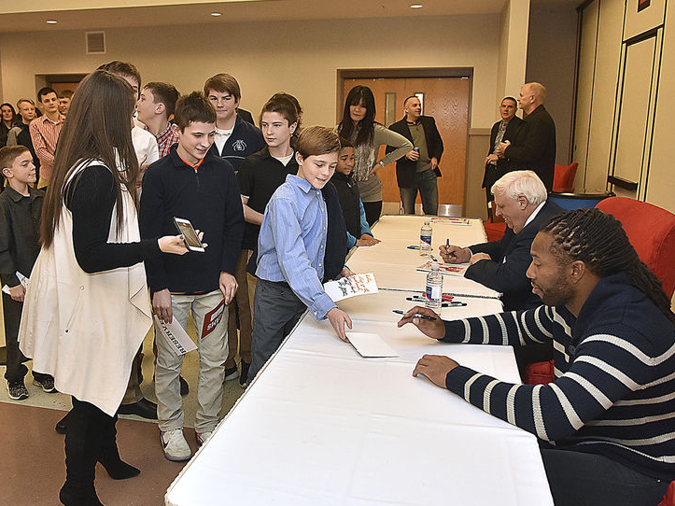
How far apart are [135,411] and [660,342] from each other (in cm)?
240

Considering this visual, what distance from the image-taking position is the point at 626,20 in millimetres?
5331

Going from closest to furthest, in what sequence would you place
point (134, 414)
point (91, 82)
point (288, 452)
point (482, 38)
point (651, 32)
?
point (288, 452)
point (91, 82)
point (134, 414)
point (651, 32)
point (482, 38)

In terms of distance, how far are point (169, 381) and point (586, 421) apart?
1.68 m

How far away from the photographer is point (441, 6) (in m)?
7.34

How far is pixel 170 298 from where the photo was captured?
2333 millimetres

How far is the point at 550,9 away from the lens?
7794mm

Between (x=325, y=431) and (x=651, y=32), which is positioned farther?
(x=651, y=32)

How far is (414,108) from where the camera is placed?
623 cm

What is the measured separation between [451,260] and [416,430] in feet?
6.32

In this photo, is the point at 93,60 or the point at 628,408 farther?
the point at 93,60

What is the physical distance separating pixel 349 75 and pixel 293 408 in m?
7.75

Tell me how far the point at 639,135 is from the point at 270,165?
3314 mm

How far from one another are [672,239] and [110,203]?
6.63ft

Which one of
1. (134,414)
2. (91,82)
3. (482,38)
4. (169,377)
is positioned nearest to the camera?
(91,82)

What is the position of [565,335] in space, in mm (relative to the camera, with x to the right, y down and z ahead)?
(663, 241, 1756)

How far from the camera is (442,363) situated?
1623 millimetres

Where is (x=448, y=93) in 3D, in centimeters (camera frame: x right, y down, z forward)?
(156, -223, 843)

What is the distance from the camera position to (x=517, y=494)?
1.16 m

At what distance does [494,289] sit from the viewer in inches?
104

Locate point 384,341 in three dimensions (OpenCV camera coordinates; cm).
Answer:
(15, 29, 196)

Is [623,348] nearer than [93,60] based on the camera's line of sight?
Yes

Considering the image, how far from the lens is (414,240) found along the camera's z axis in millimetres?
3941
